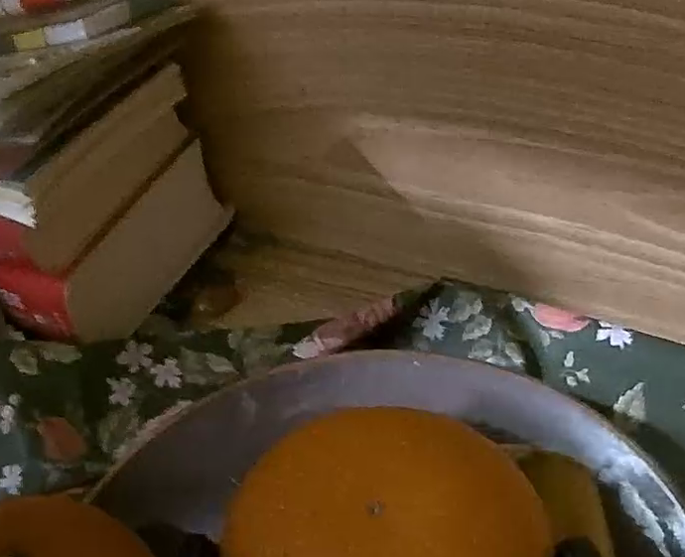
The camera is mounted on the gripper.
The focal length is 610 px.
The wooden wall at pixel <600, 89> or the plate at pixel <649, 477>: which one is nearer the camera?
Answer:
The plate.
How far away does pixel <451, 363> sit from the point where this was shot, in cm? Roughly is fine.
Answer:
About 19 centimeters.
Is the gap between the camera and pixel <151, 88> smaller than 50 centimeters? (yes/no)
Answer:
Yes.
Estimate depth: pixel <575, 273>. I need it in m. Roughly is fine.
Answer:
About 0.23 meters.
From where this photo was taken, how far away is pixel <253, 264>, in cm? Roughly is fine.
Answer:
About 29 centimeters.
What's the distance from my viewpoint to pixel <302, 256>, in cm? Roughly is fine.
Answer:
About 29 centimeters.
